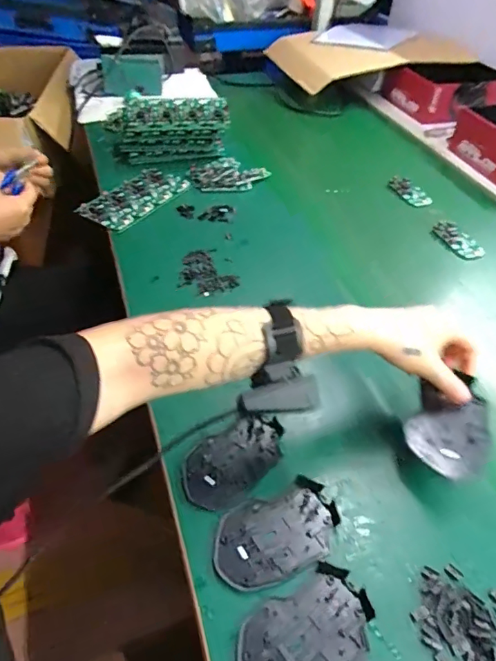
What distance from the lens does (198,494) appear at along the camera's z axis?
1.474 feet

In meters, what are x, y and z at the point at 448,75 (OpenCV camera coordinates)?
(0.474, -0.603, 1.107)

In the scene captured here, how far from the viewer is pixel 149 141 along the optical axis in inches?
35.58

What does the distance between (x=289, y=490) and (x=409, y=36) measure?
136.3 centimetres

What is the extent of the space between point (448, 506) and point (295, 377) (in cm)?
20.1

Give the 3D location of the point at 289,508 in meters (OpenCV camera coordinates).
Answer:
(0.039, 0.168, 0.440)

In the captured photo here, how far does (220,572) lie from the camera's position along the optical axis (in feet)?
1.325

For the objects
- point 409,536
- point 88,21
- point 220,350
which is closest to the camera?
point 220,350

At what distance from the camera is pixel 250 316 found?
0.397 metres

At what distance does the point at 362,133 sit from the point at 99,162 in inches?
22.36

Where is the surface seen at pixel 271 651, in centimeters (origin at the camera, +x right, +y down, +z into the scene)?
(1.8, 24.9, 36.2)

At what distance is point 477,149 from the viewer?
3.087 ft

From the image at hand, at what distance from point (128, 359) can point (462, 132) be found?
0.945 metres

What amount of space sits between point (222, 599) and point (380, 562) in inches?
5.54

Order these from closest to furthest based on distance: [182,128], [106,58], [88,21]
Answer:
1. [182,128]
2. [106,58]
3. [88,21]

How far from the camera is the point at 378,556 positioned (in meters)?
0.415

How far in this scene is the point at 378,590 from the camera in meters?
0.392

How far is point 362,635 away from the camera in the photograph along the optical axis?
0.370 m

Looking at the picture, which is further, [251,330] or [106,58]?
[106,58]

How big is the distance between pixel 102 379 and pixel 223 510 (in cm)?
18.7

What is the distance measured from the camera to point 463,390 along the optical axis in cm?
46.0

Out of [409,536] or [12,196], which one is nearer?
[409,536]

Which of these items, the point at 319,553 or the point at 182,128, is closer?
the point at 319,553
